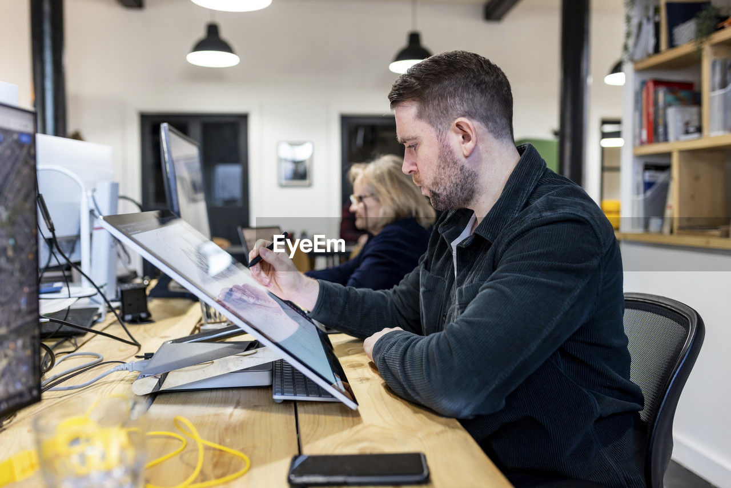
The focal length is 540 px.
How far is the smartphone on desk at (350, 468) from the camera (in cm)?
60.3
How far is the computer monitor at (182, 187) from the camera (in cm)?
172.3
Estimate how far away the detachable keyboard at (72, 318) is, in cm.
135.4
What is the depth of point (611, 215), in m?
4.797
